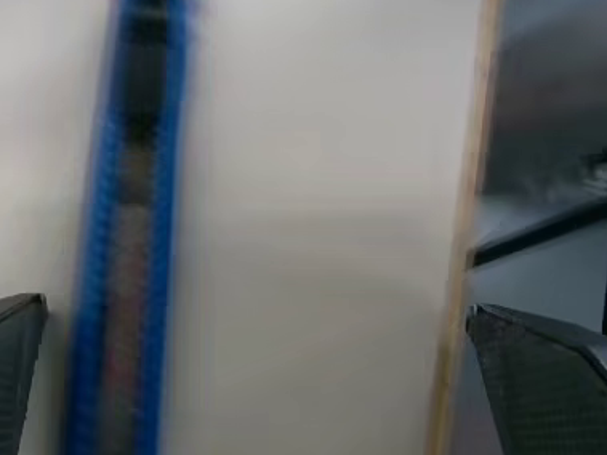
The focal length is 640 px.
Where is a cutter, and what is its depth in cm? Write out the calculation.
Pixel: (125, 297)
Endpoints: (75, 294), (171, 302)
Size in the image = sqrt((171 - 75)^2 + (302 - 294)^2) = 96 px
True size ≈ 1.6 cm
Depth = focal length * true size / size in the image = 640 * 1.6 / 96 = 10.7 cm
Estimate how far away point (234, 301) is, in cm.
10.9
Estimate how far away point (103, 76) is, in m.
0.119
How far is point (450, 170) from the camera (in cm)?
11.9
